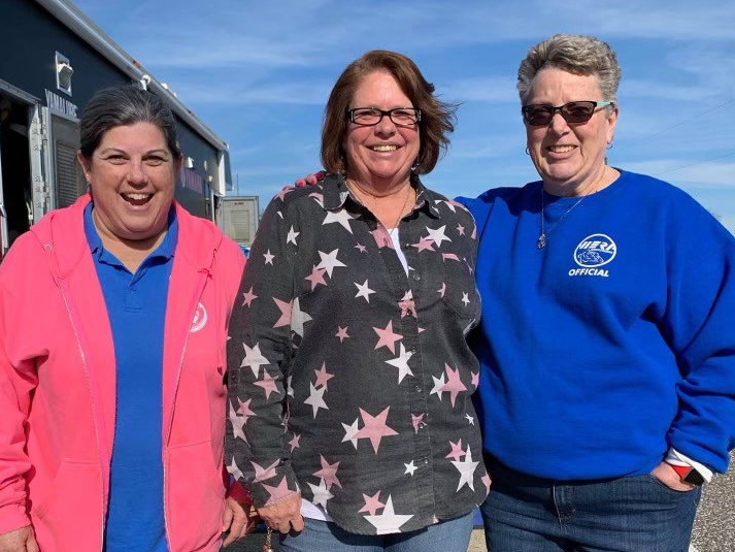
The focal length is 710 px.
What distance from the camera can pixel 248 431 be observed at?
1.83 meters

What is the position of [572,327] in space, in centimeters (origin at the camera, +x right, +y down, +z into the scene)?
(55, 14, 195)

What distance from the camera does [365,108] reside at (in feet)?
6.60

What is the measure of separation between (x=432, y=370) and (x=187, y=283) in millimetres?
726

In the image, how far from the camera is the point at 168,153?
2028mm

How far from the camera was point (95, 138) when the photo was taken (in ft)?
6.41

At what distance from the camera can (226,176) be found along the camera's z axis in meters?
10.4

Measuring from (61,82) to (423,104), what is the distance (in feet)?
10.5

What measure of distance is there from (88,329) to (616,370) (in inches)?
55.2

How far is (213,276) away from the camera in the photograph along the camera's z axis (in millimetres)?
2067

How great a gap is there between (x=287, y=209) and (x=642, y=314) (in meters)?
1.00

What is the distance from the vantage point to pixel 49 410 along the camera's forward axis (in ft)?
6.12

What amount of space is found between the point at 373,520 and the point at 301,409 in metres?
0.34

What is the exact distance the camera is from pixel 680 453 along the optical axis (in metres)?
1.88

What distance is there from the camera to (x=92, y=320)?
73.2 inches

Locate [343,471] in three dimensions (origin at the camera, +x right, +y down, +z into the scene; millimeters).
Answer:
(-62, 508, 1855)

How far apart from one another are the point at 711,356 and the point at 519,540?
2.44 feet

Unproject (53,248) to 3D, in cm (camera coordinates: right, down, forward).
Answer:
(-85, -8, 191)
